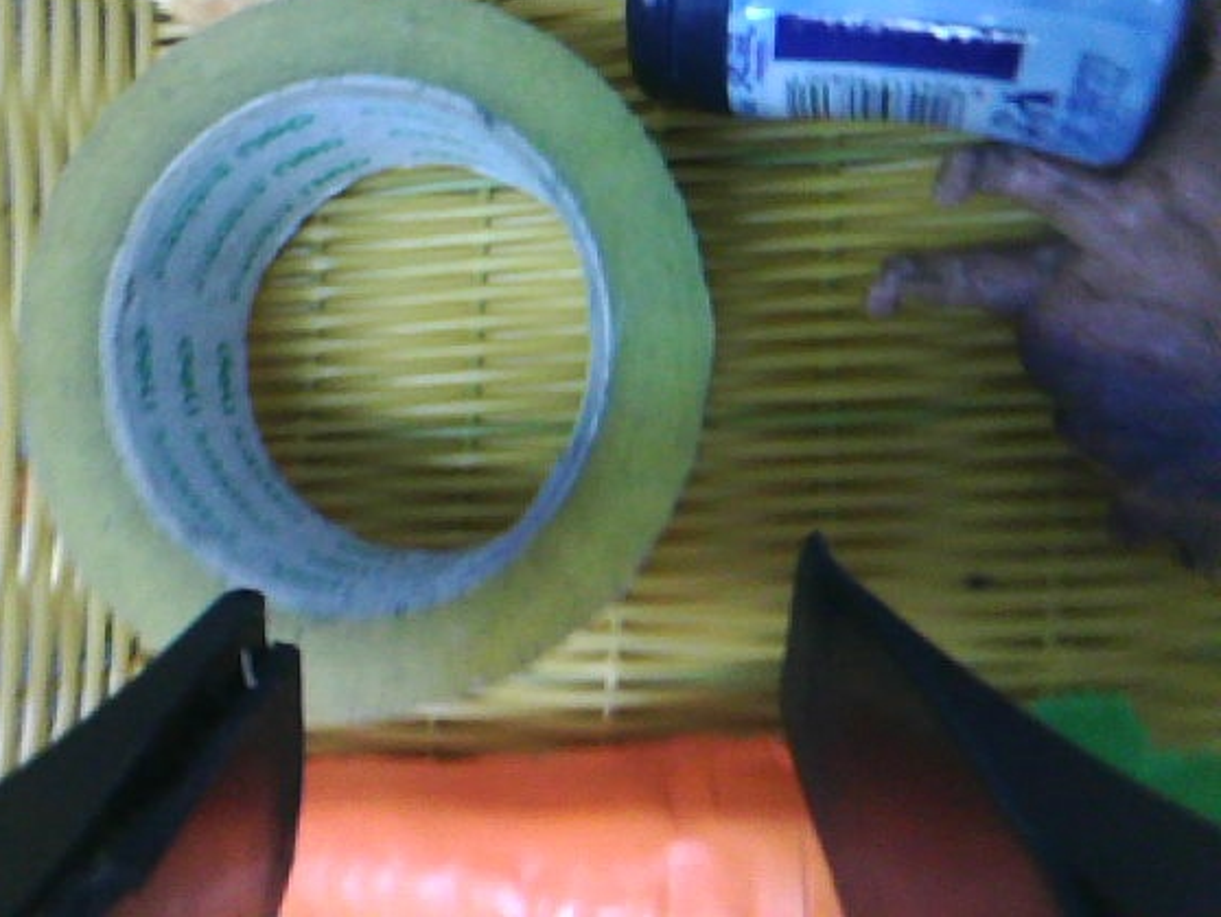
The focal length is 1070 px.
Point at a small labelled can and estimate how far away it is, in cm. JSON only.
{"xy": [1009, 3], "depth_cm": 15.5}
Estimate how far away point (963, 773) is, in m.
0.075
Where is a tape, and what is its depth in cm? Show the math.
Location: (318, 90)
Edge pixels: (230, 17), (495, 678)
Apparent size = sqrt((495 - 230)**2 + (678 - 17)**2) = 712 px
Actual size ~ 11.2 cm
Depth = focal length * actual size / apparent size = 1070 * 11.2 / 712 = 16.8 cm
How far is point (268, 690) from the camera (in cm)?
10.5
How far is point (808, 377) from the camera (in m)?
0.206
